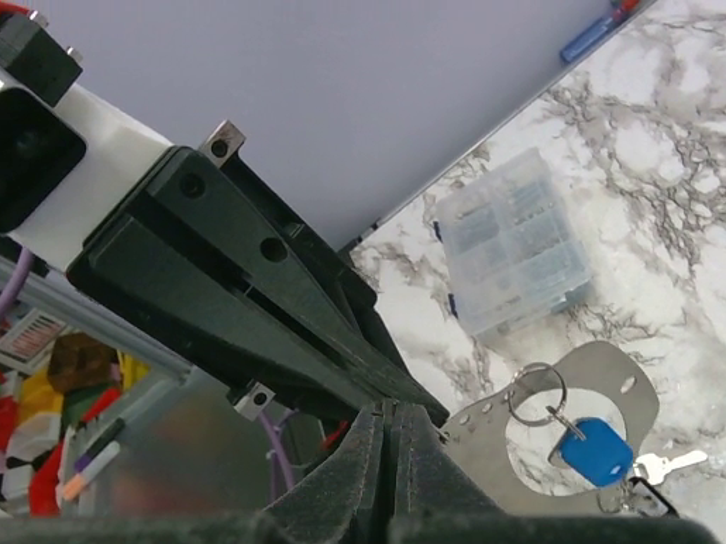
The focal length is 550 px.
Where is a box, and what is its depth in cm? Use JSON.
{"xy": [518, 264], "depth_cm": 55.2}
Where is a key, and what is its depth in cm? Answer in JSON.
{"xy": [654, 465], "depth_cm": 42.9}
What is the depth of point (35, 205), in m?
0.18
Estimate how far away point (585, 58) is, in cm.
71.7
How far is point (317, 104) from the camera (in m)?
0.70
